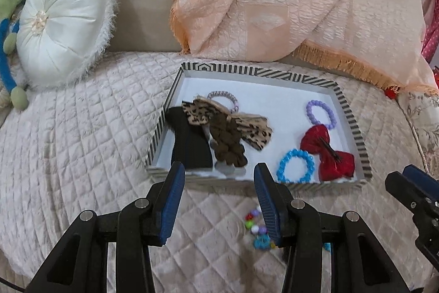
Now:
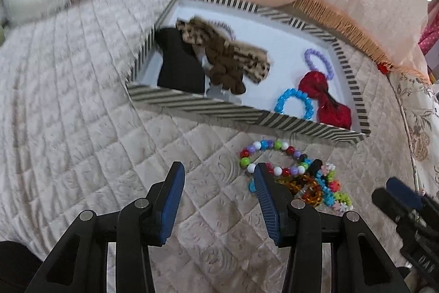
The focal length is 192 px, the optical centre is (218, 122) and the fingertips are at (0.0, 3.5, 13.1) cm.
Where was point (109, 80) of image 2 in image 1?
[131, 158]
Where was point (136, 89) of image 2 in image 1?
[154, 170]
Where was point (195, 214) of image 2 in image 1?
[208, 267]
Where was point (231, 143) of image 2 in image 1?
[238, 208]
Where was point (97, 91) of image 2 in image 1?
[121, 167]
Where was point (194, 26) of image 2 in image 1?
[198, 106]
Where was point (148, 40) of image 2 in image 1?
[160, 120]
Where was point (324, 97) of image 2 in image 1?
[325, 152]
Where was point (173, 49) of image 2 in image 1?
[182, 131]
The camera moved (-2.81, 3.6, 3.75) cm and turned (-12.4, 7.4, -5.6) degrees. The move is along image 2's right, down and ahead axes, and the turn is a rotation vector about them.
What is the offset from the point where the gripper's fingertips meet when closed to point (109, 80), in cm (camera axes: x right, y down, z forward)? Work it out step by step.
Match in image 1: (131, 158)
Lens distortion: too large to triangulate
Depth ≈ 21.3 cm
Right of the camera ≈ -13.8 cm
Down from the camera ≈ -5.4 cm
Offset = (right, down, depth) − fingertips = (-13.8, -5.4, 21.3) − (0.0, 3.5, 13.1) = (-13.8, -8.9, 8.2) cm
Between the fingers? no
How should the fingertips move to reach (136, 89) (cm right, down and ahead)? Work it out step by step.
Match in image 1: (154, 170)
Lens distortion: too large to triangulate
Depth ≈ 18.2 cm
Right of the camera ≈ -8.3 cm
Down from the camera ≈ -3.4 cm
Offset = (right, down, depth) − fingertips = (-8.3, -3.4, 18.2) − (0.0, 3.5, 13.1) = (-8.3, -6.9, 5.1) cm
Between the fingers? no
